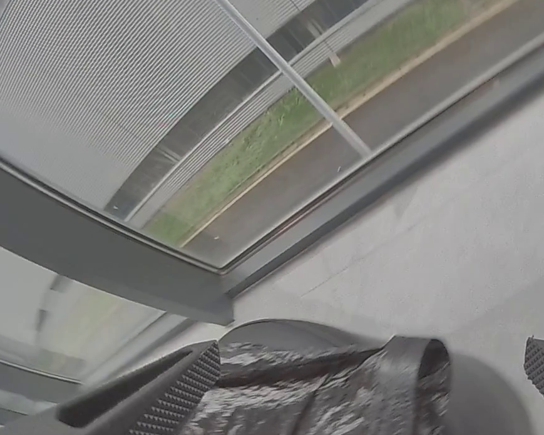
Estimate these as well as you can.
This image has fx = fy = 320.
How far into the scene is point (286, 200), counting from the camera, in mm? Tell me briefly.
Approximately 832 mm.
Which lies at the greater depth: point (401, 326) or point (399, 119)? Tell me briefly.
Looks like point (399, 119).
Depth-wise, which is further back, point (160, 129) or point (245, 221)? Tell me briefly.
Point (245, 221) is more distant.
